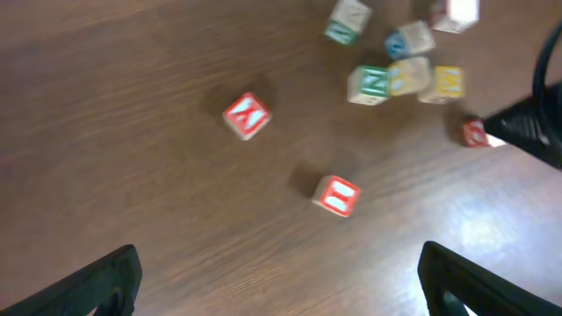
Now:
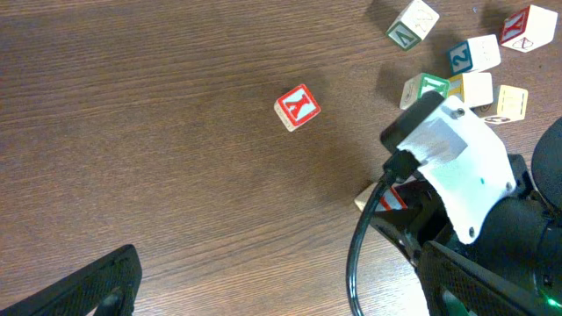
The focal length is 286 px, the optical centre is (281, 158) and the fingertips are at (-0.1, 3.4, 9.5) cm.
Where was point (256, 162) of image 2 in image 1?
[219, 176]
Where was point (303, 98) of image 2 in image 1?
[250, 106]
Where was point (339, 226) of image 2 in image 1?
[310, 224]
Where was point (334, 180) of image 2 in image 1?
[298, 182]
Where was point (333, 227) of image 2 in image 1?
[304, 227]
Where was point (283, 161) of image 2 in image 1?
[244, 171]
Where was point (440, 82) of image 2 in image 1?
[380, 72]
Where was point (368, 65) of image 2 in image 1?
[311, 65]
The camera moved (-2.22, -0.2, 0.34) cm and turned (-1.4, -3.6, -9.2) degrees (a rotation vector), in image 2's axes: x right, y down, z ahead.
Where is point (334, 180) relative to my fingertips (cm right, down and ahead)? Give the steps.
In image 1: (298, 182)
Lens distortion: small
With the camera's turn undone = (298, 182) rotated by (1.4, 3.6, 9.2) degrees = (312, 179)
Parallax in x = 312 - 334 = -22 px
Pixels from centre = 312 - 281 = 31 px
Depth = (focal length * move right - pixels from centre * move ahead) / parallax = (286 * (-2.22) - 31 * 0.34) / (-22) = (-634.92 - 10.54) / (-22) = -645.46 / (-22) = 29.3 cm
Right of the camera = (x - centre x) * depth / focal length = (334 - 281) * 29.3 / 286 = 5.4 cm
Down from the camera = (y - centre y) * depth / focal length = (180 - 158) * 29.3 / 286 = 2.3 cm
Offset = (right, down, depth) - fingertips = (5.4, 2.3, 29.3) - (-0.1, 3.4, 9.5) = (5.5, -1.1, 19.8) cm
Between the fingers? no
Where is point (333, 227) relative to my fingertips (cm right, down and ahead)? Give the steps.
In image 1: (304, 227)
Lens distortion: small
With the camera's turn undone = (304, 227) rotated by (1.4, 3.6, 9.2) degrees = (311, 224)
Parallax in x = 311 - 333 = -22 px
Pixels from centre = 311 - 281 = 30 px
Depth = (focal length * move right - pixels from centre * move ahead) / parallax = (286 * (-2.22) - 30 * 0.34) / (-22) = (-634.92 - 10.2) / (-22) = -645.12 / (-22) = 29.3 cm
Right of the camera = (x - centre x) * depth / focal length = (333 - 281) * 29.3 / 286 = 5.3 cm
Down from the camera = (y - centre y) * depth / focal length = (227 - 158) * 29.3 / 286 = 7.1 cm
Offset = (right, down, depth) - fingertips = (5.3, 7.1, 29.3) - (-0.1, 3.4, 9.5) = (5.4, 3.7, 19.8) cm
Between the fingers? no
